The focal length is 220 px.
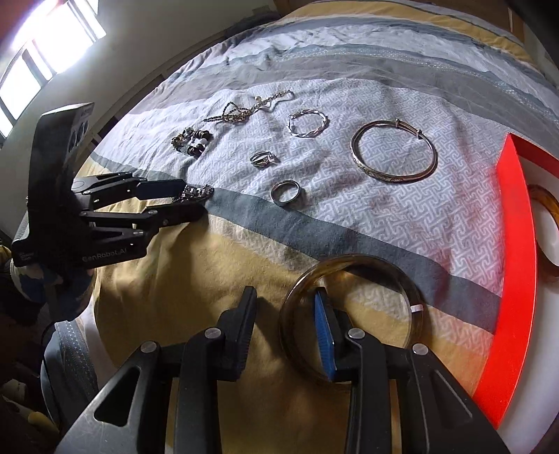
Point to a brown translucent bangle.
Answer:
(349,265)

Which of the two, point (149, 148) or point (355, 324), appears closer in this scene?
point (355, 324)

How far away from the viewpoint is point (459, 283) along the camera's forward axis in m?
0.088

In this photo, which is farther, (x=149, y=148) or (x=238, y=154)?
(x=149, y=148)

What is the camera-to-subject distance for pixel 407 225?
4.45 inches

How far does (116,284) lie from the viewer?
164 millimetres

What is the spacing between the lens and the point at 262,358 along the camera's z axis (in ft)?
0.335

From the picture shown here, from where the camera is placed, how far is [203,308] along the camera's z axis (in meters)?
0.125

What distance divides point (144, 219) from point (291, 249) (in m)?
0.105

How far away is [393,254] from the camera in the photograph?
0.108 meters

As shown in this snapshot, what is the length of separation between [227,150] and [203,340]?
0.178 m

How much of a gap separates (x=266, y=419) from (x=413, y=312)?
9.4 cm

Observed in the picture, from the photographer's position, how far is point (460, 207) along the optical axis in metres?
0.105

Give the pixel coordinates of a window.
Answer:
(45, 52)

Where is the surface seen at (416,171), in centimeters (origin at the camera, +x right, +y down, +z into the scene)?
(9.4, -4.7, 12.7)

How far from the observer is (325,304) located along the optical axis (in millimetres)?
96

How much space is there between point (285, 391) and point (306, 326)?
0.038m

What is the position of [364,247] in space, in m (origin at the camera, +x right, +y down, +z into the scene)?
(0.045, 0.005, 0.115)

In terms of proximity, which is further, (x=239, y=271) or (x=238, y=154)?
(x=238, y=154)
